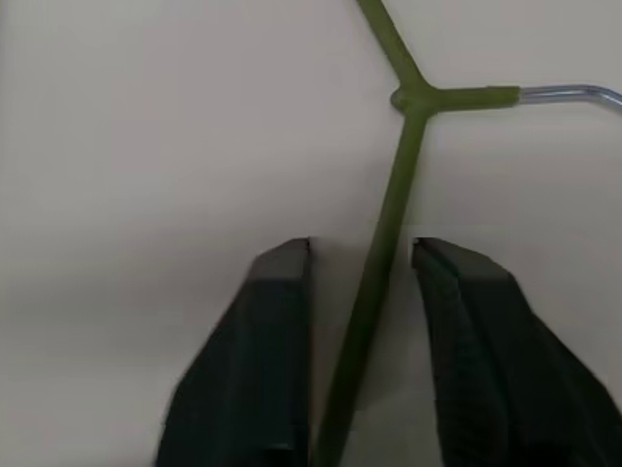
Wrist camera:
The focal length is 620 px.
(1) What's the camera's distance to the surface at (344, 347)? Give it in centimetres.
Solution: 10.0 cm.
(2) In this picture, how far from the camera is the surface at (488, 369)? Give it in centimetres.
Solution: 6.8 cm.
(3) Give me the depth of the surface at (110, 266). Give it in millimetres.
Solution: 102 mm.
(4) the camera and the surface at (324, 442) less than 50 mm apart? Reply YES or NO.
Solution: NO.
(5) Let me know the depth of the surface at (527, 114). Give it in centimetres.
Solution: 11.3 cm.
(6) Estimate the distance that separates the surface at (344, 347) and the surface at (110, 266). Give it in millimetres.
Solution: 41 mm.
